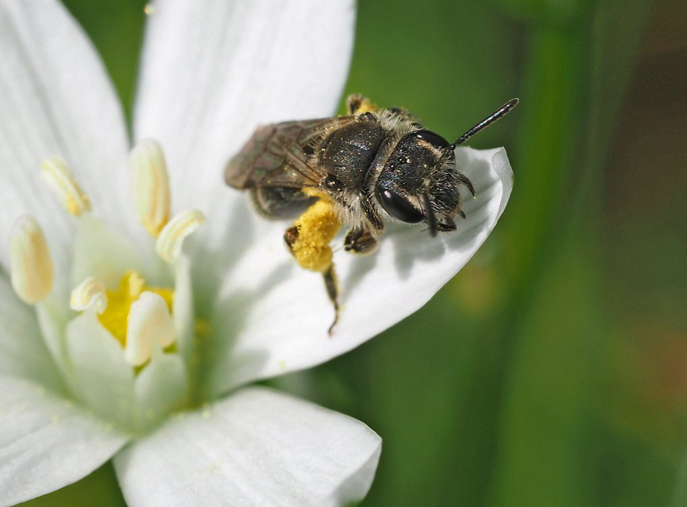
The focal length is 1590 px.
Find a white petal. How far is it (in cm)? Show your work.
Location: (368, 286)
Endpoints: (215, 368), (511, 189)
Size in the image = √((511 - 215)² + (368 - 189)²) = 346 px
True size ≈ 1.1 cm
Depth = focal length × true size / size in the image = 1590 × 1.1 / 346 = 5.1 cm
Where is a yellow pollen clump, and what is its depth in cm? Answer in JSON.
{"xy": [315, 236], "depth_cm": 5.1}
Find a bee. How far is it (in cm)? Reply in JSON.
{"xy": [352, 179], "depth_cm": 4.9}
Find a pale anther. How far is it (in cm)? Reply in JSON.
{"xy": [150, 185], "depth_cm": 5.5}
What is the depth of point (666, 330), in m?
0.072
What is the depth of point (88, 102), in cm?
5.8
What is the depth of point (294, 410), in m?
0.051
